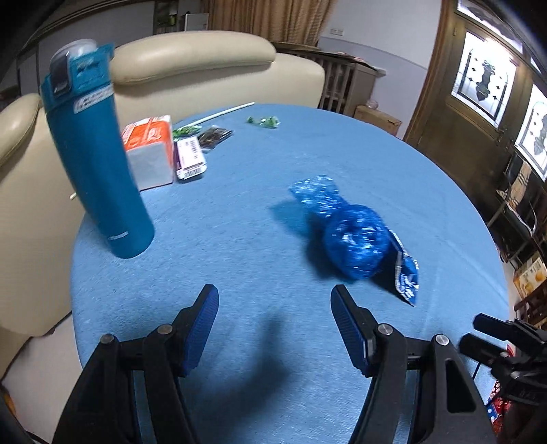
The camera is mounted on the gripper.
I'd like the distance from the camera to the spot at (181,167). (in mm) Maybe 281 mm.
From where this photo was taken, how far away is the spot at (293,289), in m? Looks like 0.198 m.
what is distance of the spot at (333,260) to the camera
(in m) It's roughly 0.199 m from the lens.
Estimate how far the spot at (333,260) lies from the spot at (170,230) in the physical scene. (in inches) Approximately 7.3 in.
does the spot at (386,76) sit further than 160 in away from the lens no
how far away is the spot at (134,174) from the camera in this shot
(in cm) Estimated at 23.9 cm.
